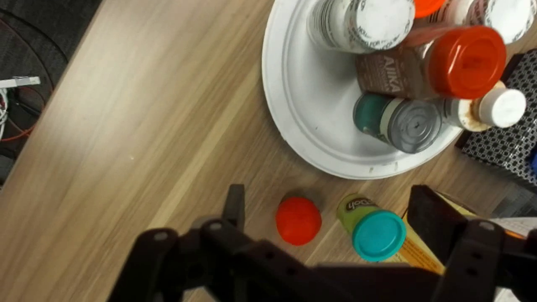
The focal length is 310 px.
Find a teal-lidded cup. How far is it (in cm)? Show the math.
Location: (374, 225)
Endpoints: (356, 251), (379, 208)
Size in pixels = √((379 − 356)² + (251 − 208)²) = 49 px
Actual size ≈ 4.4 cm
Depth = focal length × actual size / size in pixels = 310 × 4.4 / 49 = 27.8 cm
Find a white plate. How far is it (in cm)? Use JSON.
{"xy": [312, 89], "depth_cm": 27.7}
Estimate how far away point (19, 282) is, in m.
0.281
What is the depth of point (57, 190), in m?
0.263
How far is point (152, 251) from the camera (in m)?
0.099
